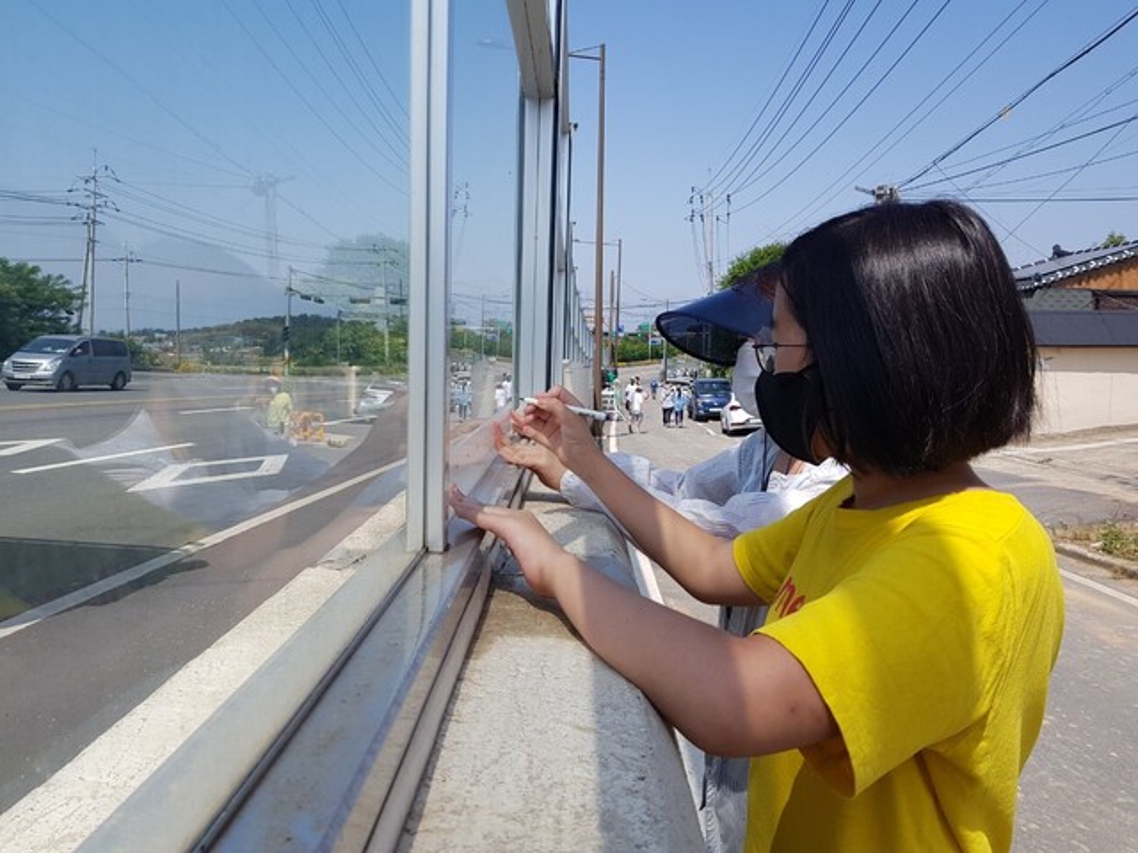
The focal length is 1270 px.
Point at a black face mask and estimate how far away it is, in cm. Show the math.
Position in the image: (792, 409)
Edges: (785, 374), (801, 459)
Apparent size = √((801 - 785)² + (459 - 374)²) = 86 px
Actual size ≈ 8.8 cm
Depth = focal length × actual size / apparent size = 1270 × 8.8 / 86 = 130.0 cm
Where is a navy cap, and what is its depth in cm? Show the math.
Position in the image: (722, 318)
Edges: (673, 345), (776, 279)
Apparent size = √((776 - 673)² + (345 - 279)²) = 122 px
Actual size ≈ 18.2 cm
Depth = focal length × actual size / apparent size = 1270 × 18.2 / 122 = 189.5 cm
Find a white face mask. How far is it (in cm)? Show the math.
Position in the image: (745, 377)
Edges: (744, 343), (749, 413)
Apparent size = √((749 - 744)² + (413 - 343)²) = 70 px
Actual size ≈ 10.6 cm
Depth = focal length × actual size / apparent size = 1270 × 10.6 / 70 = 192.3 cm
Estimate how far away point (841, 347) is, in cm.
117.6
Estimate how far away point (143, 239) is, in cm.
96.8
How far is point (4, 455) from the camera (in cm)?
88.6
